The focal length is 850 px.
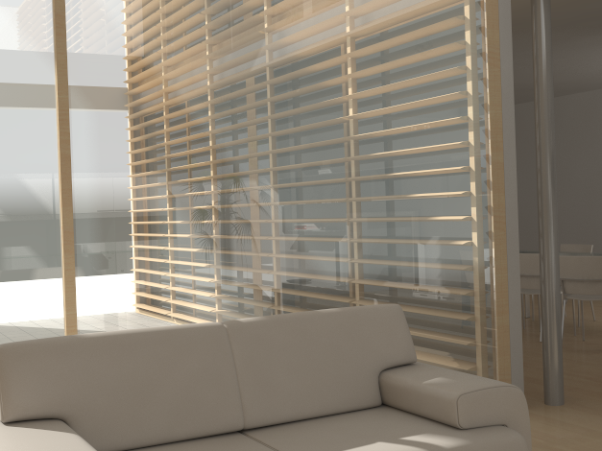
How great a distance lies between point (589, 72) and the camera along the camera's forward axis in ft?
30.8

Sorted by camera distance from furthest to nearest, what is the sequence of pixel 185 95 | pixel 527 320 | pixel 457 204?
pixel 527 320 → pixel 457 204 → pixel 185 95

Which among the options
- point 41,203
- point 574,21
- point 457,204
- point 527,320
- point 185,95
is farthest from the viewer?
point 527,320

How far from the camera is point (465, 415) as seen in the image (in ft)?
10.6

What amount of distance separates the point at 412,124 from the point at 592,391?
2.31m

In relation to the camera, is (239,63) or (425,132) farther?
(425,132)

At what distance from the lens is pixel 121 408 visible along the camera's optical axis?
3.14m

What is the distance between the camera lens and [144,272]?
412 centimetres

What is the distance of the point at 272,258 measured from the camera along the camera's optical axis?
445cm

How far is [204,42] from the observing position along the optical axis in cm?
427

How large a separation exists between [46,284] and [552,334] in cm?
311

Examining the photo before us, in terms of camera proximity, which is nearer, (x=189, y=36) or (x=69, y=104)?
(x=69, y=104)

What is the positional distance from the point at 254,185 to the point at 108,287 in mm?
913

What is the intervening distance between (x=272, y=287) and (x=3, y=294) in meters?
1.33

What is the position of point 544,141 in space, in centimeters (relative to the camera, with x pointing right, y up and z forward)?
(153, 53, 531)

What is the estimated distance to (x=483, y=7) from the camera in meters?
5.13

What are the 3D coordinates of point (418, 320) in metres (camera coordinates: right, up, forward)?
(0.67, -0.54, 4.89)

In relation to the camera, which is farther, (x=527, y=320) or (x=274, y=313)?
(x=527, y=320)

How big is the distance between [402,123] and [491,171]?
0.70 meters

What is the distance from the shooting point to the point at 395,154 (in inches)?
190

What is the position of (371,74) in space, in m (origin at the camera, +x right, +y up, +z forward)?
(0.39, 0.85, 4.75)

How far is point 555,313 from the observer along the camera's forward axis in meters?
5.32

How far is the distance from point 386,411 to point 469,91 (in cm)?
227
